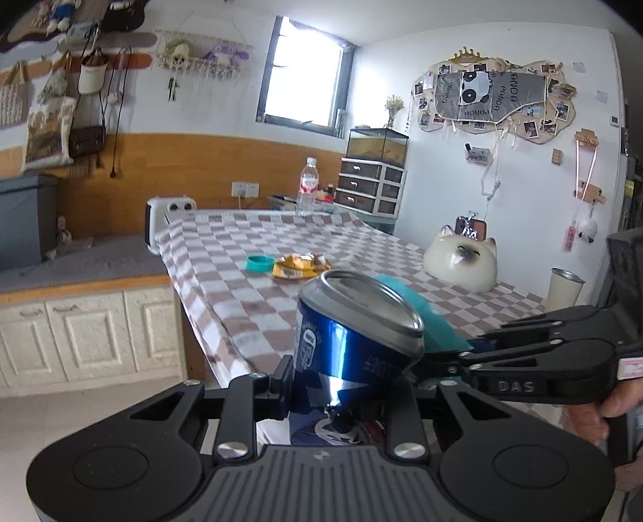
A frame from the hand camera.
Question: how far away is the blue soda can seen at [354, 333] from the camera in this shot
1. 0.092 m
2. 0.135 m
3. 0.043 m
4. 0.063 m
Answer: 1.

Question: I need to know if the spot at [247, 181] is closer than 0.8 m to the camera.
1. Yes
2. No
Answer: 2.

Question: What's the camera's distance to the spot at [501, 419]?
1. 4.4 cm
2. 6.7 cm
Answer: 2.

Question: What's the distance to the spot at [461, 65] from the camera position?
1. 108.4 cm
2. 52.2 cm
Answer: 1.

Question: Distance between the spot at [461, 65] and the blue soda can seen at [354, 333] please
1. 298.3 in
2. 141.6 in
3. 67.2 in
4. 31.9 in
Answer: 3.

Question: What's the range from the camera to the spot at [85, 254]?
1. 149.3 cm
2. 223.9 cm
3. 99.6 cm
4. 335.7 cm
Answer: 3.

